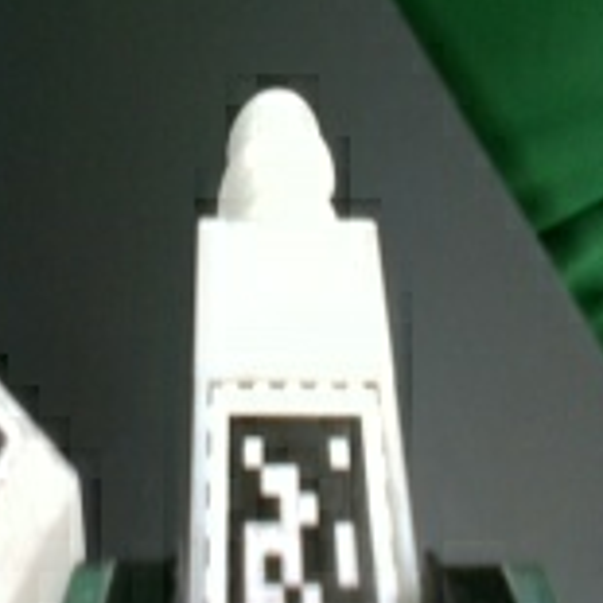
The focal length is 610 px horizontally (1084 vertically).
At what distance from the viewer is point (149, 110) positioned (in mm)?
281

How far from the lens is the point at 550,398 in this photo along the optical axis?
0.878 feet

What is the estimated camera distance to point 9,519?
169 mm

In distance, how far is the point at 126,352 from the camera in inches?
9.24

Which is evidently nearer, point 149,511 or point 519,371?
point 149,511

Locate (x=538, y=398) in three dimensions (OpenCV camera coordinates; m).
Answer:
(0.099, 0.023, 0.266)

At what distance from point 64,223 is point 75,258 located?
0.038ft

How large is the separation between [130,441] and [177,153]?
0.09 metres

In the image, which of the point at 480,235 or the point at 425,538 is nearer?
the point at 425,538

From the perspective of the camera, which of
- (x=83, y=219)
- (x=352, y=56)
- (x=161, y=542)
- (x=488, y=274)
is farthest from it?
(x=352, y=56)

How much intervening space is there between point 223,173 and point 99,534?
10.9 centimetres

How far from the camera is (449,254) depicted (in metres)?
0.28

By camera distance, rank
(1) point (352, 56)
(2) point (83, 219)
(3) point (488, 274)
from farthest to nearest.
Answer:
(1) point (352, 56) > (3) point (488, 274) > (2) point (83, 219)

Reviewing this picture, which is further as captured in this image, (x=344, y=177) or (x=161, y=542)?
(x=344, y=177)

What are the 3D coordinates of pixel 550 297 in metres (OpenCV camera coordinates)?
(0.113, -0.001, 0.288)

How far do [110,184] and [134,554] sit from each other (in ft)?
0.32

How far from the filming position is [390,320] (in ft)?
0.87

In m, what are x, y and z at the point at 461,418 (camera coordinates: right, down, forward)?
(0.065, 0.027, 0.255)

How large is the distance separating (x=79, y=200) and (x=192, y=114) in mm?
58

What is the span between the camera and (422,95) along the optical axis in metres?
0.32

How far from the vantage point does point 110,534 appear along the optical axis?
0.686 feet

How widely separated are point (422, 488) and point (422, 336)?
0.04 metres

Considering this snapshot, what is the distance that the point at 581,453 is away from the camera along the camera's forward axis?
0.26 meters
